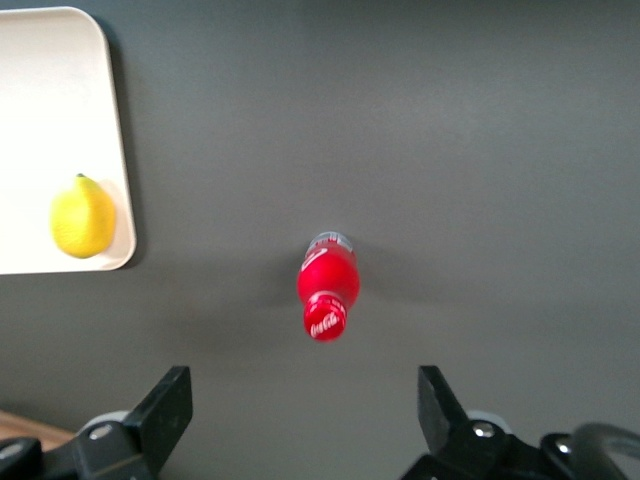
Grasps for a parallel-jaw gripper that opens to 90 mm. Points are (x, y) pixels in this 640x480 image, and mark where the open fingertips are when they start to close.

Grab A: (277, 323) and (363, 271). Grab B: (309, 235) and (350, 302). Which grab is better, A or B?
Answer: A

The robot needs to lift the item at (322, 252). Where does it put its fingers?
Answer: [[290, 295], [361, 299]]

